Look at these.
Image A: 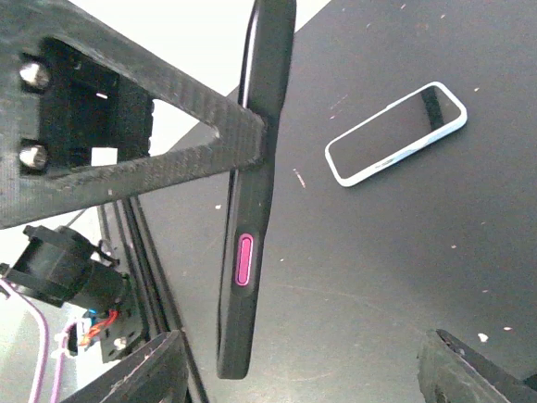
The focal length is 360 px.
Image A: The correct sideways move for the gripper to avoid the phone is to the left.
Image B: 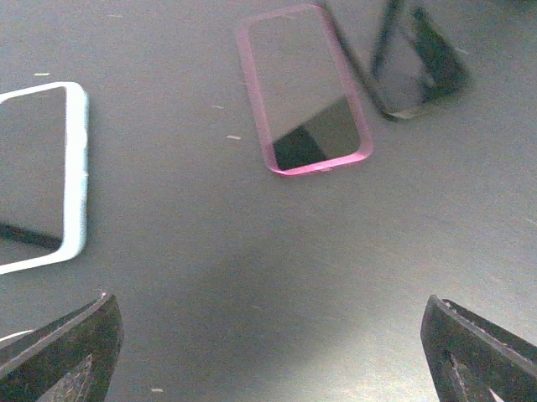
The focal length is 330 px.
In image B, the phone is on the left.
